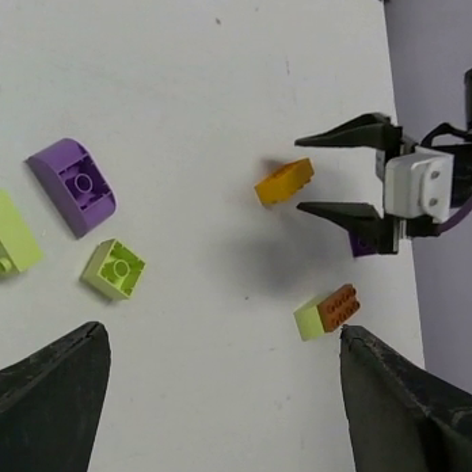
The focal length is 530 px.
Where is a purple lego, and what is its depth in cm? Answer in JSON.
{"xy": [69, 177], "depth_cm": 36.5}
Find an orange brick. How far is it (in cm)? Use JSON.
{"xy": [338, 308], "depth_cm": 56.9}
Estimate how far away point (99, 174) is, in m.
0.37
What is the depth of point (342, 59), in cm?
70.0
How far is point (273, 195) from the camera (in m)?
0.53
